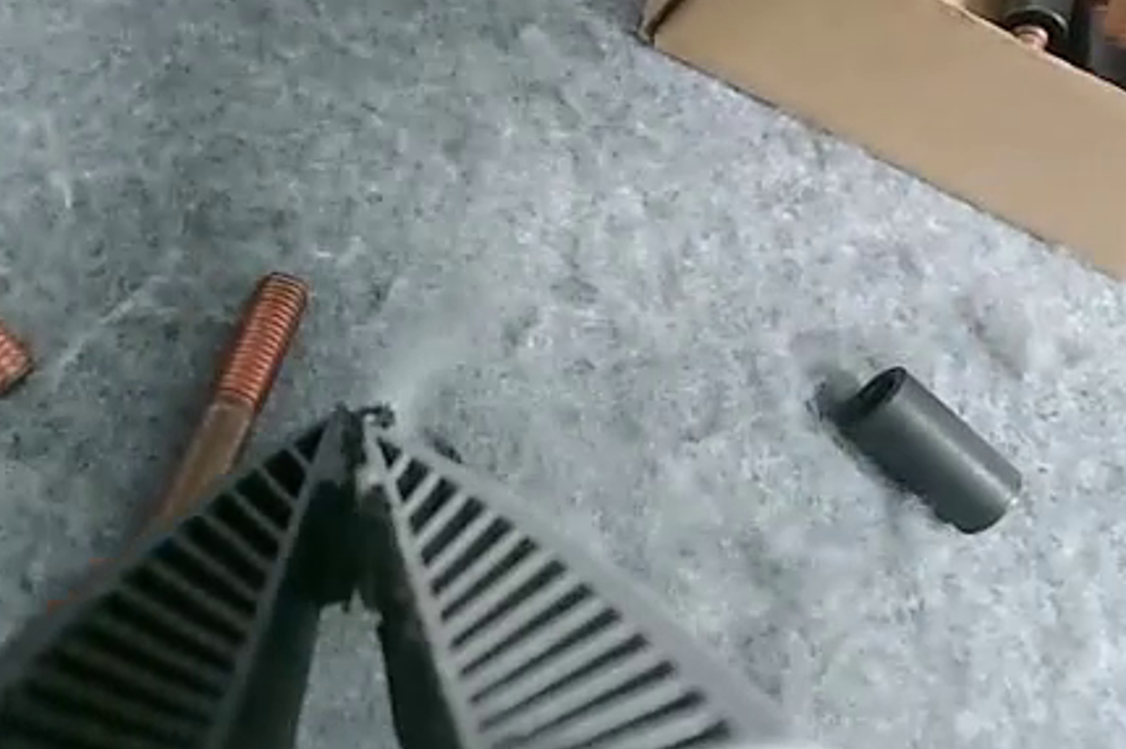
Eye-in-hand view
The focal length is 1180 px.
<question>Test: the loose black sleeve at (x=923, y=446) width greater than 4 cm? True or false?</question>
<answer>False.</answer>
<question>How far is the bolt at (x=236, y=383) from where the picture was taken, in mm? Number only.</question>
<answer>199</answer>
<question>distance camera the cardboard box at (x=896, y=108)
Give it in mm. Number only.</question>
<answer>278</answer>
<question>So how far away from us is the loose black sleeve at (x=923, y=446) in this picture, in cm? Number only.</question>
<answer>24.3</answer>
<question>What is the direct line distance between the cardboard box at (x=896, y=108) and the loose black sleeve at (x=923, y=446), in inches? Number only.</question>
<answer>3.2</answer>
